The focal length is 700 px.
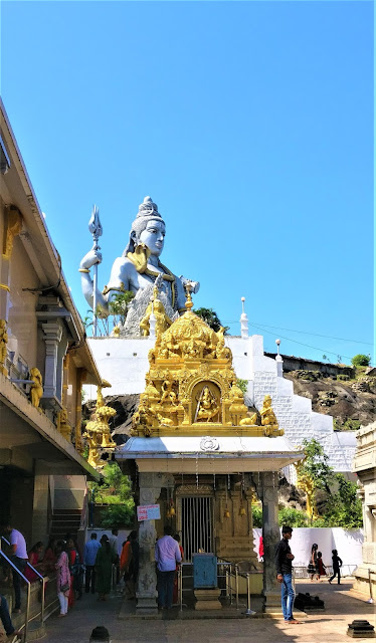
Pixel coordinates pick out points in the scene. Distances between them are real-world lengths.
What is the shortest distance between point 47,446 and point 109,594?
401 cm

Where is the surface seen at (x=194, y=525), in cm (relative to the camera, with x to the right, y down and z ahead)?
(15, 464, 1591)

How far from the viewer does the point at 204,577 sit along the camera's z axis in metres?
13.0

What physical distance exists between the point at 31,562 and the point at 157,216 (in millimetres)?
46546

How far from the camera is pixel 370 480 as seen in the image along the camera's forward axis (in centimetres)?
1609

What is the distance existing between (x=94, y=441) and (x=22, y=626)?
20153 mm

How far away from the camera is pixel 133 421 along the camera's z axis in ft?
47.5

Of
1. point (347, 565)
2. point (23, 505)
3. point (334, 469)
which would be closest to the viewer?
point (23, 505)

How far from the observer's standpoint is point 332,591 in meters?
17.4

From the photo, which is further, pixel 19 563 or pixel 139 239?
pixel 139 239

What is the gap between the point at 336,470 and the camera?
123 feet

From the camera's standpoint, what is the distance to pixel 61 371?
16.5m

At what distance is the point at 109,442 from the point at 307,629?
21.4 metres

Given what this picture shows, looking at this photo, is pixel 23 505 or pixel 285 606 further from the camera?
pixel 23 505

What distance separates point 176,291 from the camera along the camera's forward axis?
183ft

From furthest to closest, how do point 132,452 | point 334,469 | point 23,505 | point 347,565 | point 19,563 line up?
point 334,469, point 347,565, point 23,505, point 132,452, point 19,563

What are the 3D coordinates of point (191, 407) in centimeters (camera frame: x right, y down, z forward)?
(7, 182, 1486)

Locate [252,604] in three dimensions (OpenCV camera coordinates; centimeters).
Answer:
(129, 562, 1391)

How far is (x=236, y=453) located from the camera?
13.2 meters

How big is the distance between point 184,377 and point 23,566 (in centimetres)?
589

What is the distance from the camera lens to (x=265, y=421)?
1416 centimetres

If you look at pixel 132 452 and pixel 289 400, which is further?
pixel 289 400

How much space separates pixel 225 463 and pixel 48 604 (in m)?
4.17
